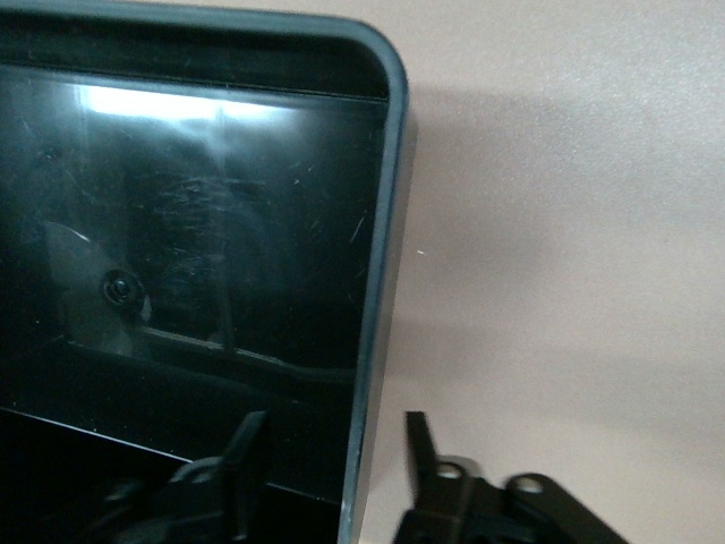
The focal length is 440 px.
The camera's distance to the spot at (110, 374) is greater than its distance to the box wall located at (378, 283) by 7.1 inches.
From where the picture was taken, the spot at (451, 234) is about 7.6 inches away.
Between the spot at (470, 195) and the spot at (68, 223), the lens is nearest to the spot at (470, 195).
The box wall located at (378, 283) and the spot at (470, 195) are 4.5 inches apart.
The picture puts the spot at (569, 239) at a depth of 7.2 inches.
